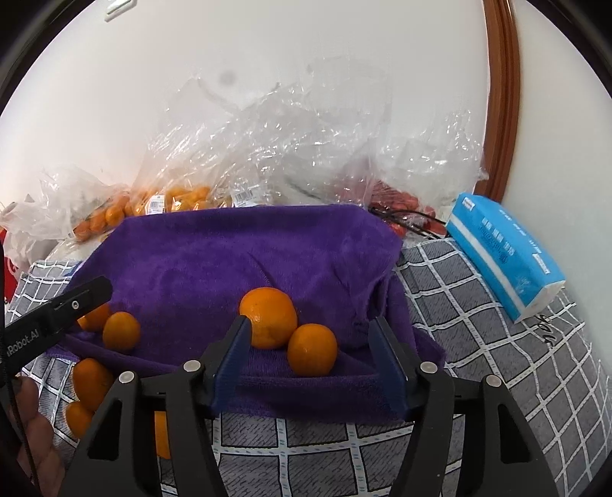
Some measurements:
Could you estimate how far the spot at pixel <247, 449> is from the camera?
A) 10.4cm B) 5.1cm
A
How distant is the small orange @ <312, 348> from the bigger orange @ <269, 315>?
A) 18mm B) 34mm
B
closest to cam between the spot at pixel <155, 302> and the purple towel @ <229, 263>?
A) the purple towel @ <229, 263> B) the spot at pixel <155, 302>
B
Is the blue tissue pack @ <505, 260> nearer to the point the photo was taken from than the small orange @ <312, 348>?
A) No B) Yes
A
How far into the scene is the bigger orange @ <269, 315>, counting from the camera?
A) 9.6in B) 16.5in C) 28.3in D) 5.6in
D
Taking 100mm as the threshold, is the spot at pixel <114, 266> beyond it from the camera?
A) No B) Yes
B
